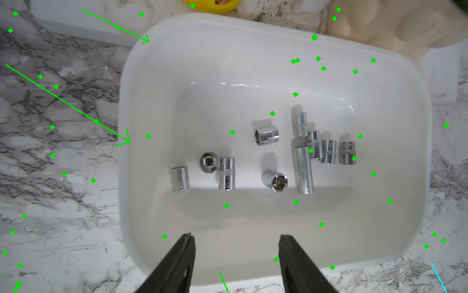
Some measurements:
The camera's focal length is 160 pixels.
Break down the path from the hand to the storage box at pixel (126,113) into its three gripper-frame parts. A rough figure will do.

Travel 62 millimetres left, 63 millimetres up and 29 millimetres forward.

